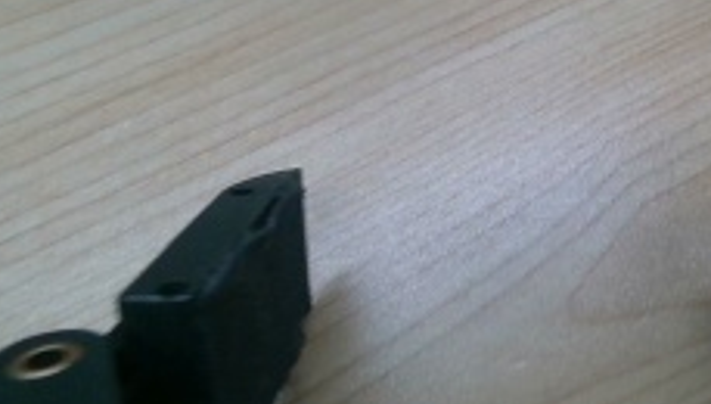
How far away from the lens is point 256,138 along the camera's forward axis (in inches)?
5.03

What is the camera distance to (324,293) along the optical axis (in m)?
0.111

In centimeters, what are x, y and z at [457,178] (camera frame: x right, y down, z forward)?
(1.8, -0.4, 11.7)

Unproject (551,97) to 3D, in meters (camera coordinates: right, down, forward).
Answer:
(0.037, -0.019, 0.122)

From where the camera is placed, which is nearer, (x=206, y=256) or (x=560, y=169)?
(x=206, y=256)

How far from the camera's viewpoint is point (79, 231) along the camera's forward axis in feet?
0.408

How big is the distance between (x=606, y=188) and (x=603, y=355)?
29 mm

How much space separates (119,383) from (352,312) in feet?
0.147

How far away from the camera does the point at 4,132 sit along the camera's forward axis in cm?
13.7

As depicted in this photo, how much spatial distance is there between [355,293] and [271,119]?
0.039 m

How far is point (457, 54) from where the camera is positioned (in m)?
0.130

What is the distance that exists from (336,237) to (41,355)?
0.175 feet

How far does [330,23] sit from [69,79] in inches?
2.05

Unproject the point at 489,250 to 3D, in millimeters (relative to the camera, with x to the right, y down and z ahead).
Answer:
(22, 8, 110)

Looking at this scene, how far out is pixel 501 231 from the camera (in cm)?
11.1

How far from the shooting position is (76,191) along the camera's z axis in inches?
5.05

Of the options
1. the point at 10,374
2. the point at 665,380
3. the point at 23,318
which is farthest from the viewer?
the point at 23,318

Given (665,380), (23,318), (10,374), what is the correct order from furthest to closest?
(23,318) → (665,380) → (10,374)

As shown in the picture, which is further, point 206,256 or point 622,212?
point 622,212

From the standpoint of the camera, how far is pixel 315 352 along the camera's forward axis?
0.351 ft

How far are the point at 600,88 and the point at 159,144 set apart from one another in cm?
8.3

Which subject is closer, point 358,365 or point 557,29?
point 358,365

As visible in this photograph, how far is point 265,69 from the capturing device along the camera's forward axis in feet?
0.443
